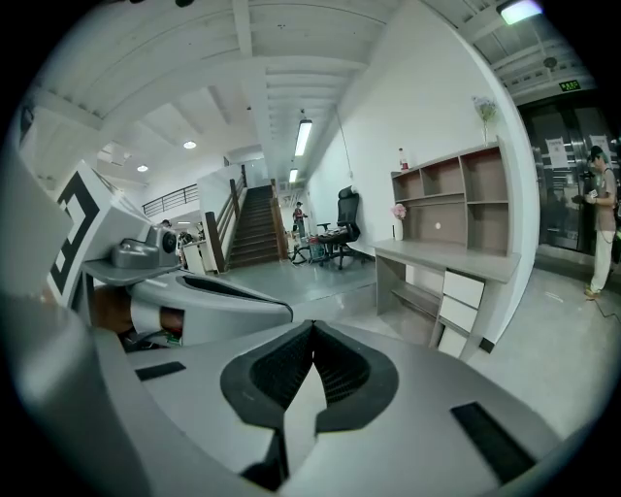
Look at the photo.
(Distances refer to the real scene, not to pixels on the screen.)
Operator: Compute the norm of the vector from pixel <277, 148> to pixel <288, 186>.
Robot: Roughly 187.2 centimetres in a straight line.
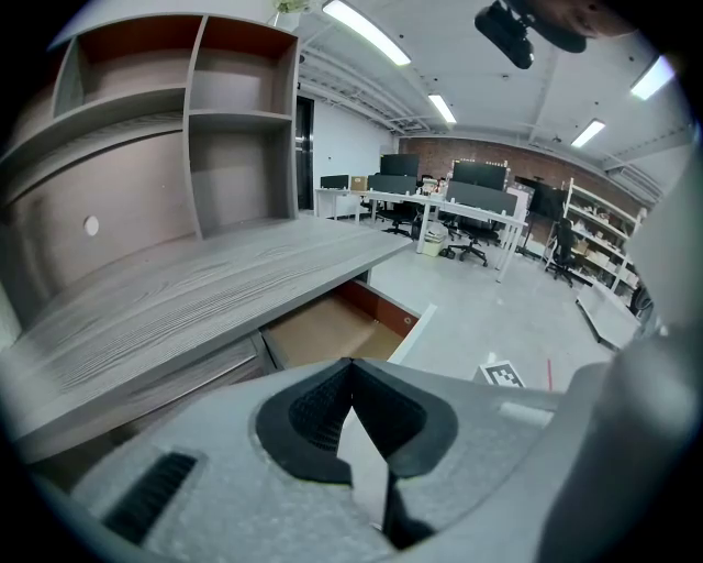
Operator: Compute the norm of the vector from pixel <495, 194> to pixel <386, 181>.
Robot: Roughly 143.6 centimetres in a straight line.
